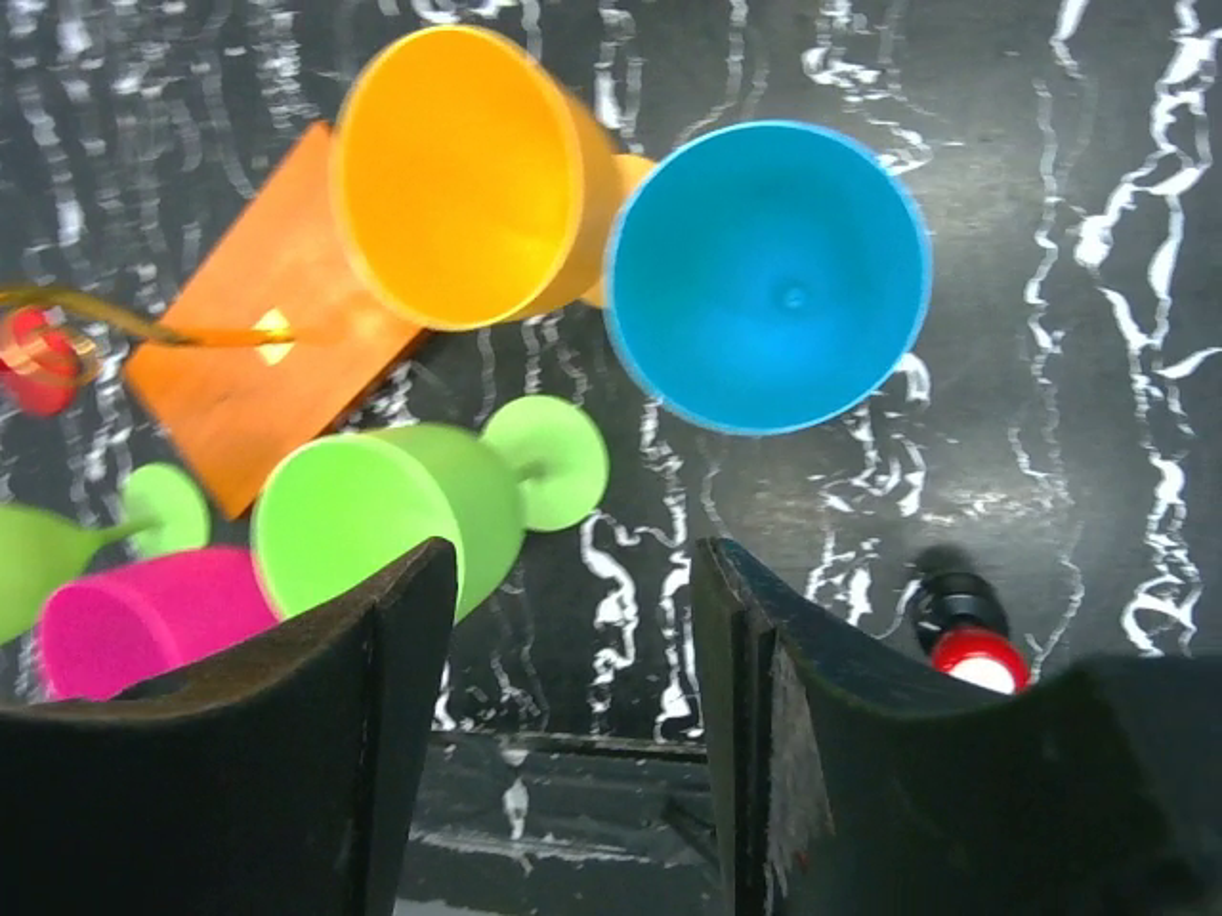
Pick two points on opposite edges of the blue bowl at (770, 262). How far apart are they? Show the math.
Actual size ≈ 8.4 cm
Edges: (608, 278), (930, 278)
Size in the image = 930 − 608 = 322 px
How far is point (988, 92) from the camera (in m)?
0.312
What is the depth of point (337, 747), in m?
0.074
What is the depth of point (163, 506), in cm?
49.8
